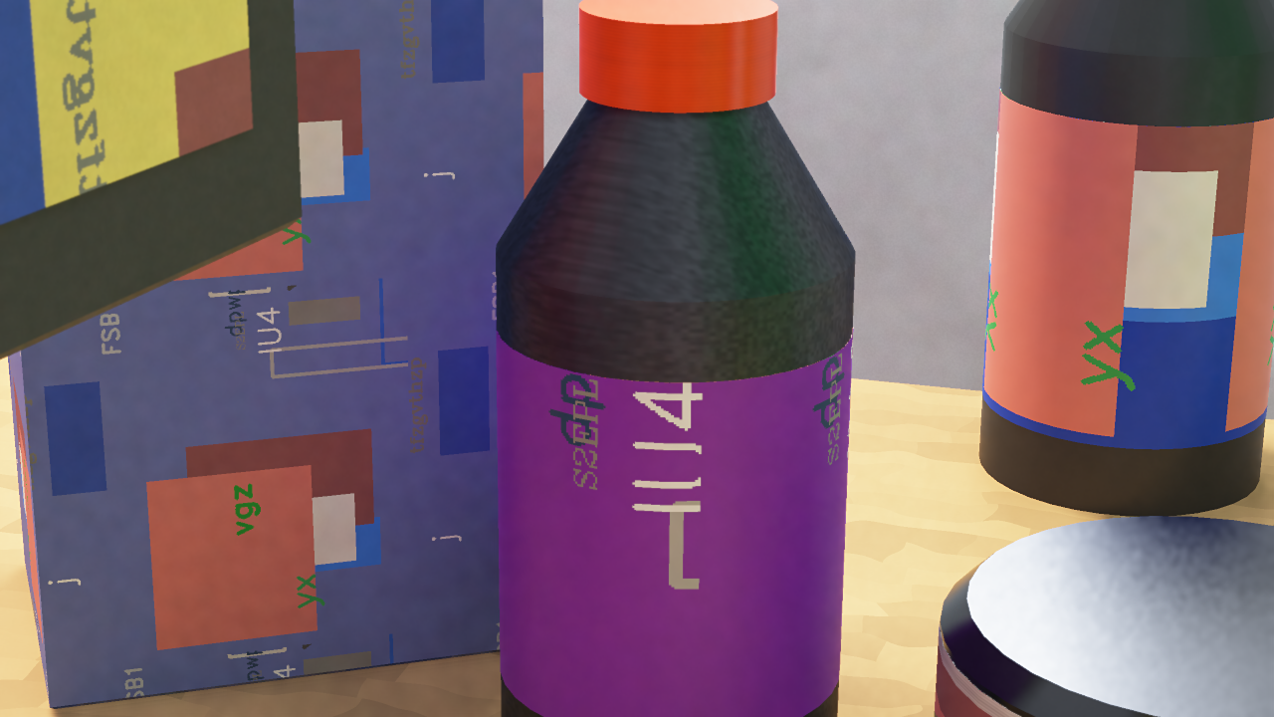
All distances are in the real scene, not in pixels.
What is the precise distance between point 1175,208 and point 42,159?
1.031 ft

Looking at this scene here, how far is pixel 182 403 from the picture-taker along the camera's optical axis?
15.50 inches

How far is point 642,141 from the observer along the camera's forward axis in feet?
1.14

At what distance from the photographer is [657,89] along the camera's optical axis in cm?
34.4

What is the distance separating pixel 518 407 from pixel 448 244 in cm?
5.0

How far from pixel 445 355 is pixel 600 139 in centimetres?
6.9

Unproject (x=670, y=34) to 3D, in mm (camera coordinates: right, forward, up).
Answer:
(5, 341, 47)

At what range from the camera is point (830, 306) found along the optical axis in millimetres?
353

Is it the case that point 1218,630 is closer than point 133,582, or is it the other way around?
point 1218,630

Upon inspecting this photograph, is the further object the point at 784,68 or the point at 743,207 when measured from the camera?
the point at 784,68

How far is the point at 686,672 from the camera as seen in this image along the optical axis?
35.9 cm

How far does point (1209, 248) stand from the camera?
1.550 feet

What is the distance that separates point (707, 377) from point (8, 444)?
0.23 m

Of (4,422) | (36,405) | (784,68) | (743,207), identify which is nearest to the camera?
(743,207)

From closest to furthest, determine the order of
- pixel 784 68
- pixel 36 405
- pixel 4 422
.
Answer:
pixel 36 405 → pixel 4 422 → pixel 784 68

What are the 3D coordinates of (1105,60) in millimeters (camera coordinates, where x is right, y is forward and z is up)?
(92, 463, 59)

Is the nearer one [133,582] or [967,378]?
[133,582]

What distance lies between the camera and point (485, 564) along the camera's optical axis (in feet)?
1.38

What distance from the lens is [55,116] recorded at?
19.7 centimetres

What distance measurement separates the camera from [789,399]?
13.82 inches

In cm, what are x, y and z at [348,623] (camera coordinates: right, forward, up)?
(-5.1, 41.6, -4.7)

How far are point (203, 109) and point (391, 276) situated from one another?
18.1 cm

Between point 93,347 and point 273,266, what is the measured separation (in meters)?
0.03
